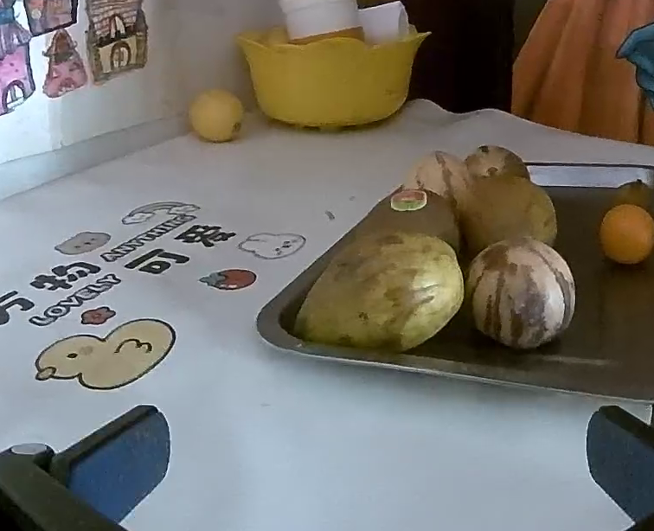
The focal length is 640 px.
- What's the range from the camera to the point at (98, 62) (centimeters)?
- Approx. 54.9 centimeters
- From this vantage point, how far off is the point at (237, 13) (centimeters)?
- Approx. 71.5 centimeters
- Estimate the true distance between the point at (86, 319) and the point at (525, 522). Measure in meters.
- Approx. 0.241 meters
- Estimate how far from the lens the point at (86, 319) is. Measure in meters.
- Approx. 0.328 meters
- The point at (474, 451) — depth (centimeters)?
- Approx. 22.7 centimeters
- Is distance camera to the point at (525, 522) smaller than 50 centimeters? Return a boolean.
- True
